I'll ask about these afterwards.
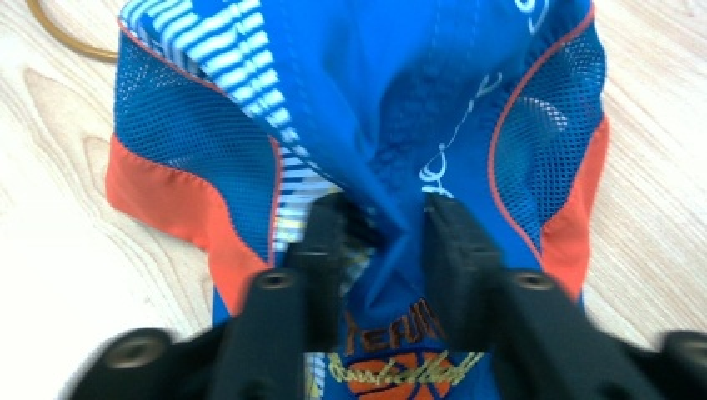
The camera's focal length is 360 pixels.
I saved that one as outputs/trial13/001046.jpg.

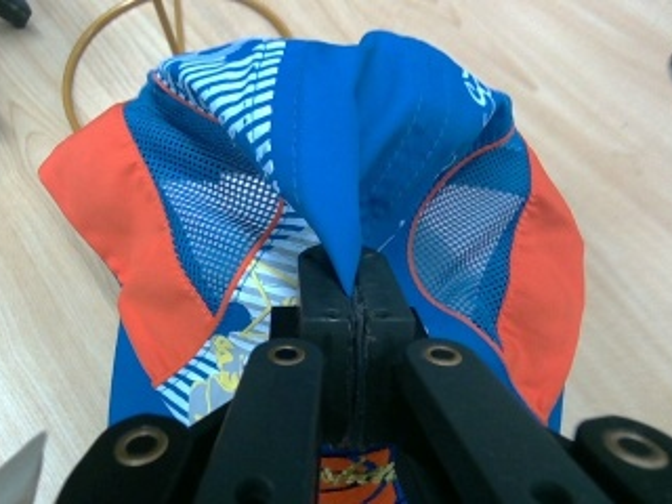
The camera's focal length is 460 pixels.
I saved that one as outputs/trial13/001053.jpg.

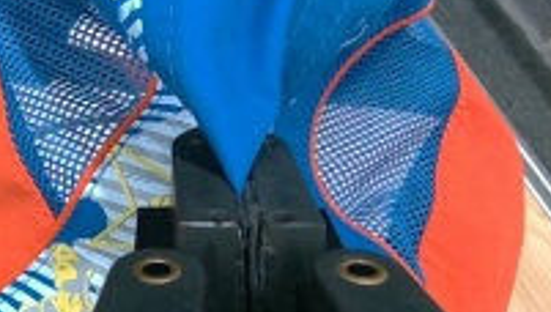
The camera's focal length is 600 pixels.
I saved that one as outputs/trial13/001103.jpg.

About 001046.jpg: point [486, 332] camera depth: 3 inches
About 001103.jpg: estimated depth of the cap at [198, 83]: 4 inches
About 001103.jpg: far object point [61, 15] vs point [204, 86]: Point [61, 15]
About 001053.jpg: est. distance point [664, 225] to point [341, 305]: 11 inches
